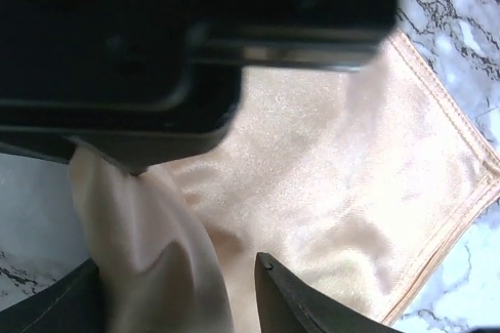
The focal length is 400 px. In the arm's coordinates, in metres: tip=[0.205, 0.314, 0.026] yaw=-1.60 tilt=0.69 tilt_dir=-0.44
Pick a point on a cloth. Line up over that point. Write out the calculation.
Cloth: pixel (353, 177)
Where the gripper would land: (182, 264)
Error right in the picture: about 0.083 m
Error up in the picture: about 0.025 m
Picture right, in the arm's axes = (cos(yaw), sin(yaw)) = (cos(-1.60), sin(-1.60)) = (-0.029, -1.000)
Picture up, in the arm's axes = (-sin(yaw), cos(yaw)) = (1.000, -0.029)
Move = error right * picture right + error up * picture up = 0.083 * (-0.029, -1.000) + 0.025 * (1.000, -0.029) = (0.023, -0.084) m
Goal = tip + move = (0.205, 0.314) + (0.023, -0.084) = (0.228, 0.230) m
Distance to move = sqrt(0.023^2 + (-0.084)^2) = 0.087 m
Already lined up (within 0.02 m)? 0.087 >= 0.02, so no
